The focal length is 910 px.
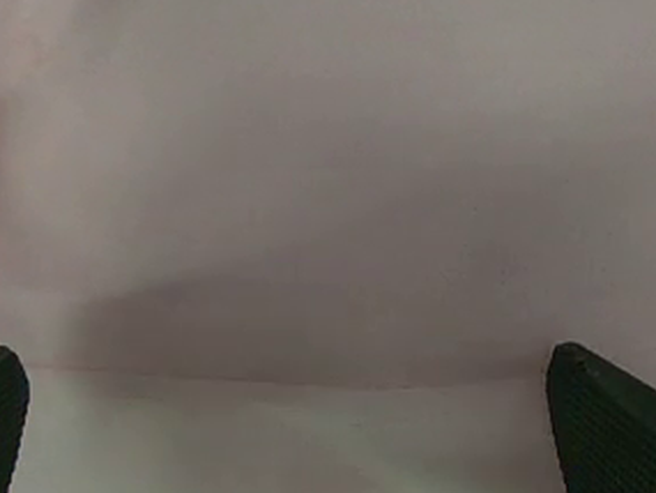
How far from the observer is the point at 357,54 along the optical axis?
15.7 cm

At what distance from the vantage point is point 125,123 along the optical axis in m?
0.162

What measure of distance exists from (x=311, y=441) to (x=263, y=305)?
0.029 metres

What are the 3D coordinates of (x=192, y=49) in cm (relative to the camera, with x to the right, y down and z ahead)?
(-2.4, -3.5, 15.8)

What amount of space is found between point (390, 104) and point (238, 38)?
0.029 meters

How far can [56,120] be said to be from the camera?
163mm

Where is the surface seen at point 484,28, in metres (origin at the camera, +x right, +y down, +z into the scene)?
(0.027, -0.037, 0.154)

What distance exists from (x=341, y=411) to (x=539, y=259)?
47 millimetres

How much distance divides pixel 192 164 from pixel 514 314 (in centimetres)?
6.4

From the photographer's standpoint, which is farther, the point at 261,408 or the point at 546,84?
the point at 261,408

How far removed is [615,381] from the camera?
0.409 feet

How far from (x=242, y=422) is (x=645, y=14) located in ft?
0.340

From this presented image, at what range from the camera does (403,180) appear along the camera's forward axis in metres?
0.160

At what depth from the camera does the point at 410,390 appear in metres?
0.171

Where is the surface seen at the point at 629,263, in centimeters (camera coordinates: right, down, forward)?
(5.3, 0.3, 16.1)

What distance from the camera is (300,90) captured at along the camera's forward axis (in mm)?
159

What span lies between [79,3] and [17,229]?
4.3cm

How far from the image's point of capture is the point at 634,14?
5.93 inches

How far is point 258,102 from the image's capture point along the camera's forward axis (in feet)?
0.524

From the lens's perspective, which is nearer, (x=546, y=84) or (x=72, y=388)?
(x=546, y=84)
